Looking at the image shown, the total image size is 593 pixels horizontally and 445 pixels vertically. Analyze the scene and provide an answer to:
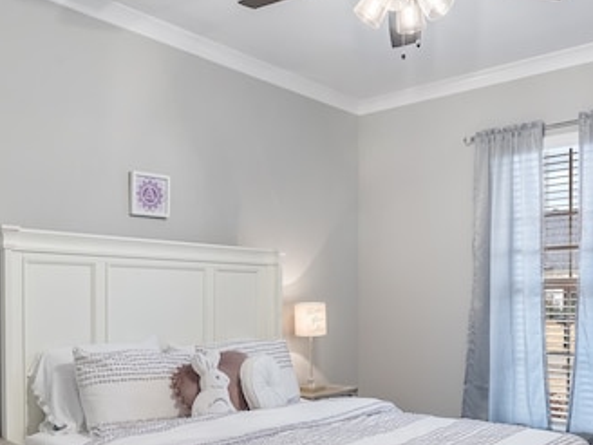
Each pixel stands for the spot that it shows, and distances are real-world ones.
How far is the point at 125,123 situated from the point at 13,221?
0.81 metres

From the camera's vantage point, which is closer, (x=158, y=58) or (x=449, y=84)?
(x=158, y=58)

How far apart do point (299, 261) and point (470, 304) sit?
1.23 m

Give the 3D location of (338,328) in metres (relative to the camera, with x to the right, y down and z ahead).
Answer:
(0.33, 0.81, 4.56)

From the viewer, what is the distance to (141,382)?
272cm

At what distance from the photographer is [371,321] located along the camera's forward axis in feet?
15.2

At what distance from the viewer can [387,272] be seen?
4578 millimetres

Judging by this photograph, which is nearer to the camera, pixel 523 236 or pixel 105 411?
pixel 105 411

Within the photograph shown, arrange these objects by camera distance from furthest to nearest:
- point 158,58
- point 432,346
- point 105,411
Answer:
point 432,346
point 158,58
point 105,411

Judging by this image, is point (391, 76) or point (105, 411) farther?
point (391, 76)

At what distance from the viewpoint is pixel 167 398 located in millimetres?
2762

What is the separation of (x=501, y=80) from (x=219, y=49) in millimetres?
1836

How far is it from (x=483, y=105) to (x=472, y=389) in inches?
75.7

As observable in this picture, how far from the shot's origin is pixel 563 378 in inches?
145

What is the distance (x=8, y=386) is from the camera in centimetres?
271

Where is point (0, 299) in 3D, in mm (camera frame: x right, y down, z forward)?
(-1301, 350, 2798)

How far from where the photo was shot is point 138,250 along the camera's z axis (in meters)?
3.25

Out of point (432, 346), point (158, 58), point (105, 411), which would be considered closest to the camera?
point (105, 411)

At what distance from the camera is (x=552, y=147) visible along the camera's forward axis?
3.86m

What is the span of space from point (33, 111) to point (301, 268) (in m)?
1.97

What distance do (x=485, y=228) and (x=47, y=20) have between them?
2765 millimetres

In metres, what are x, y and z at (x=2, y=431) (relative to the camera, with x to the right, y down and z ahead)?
(-1.28, 0.92, 2.71)

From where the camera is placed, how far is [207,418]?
2684 mm
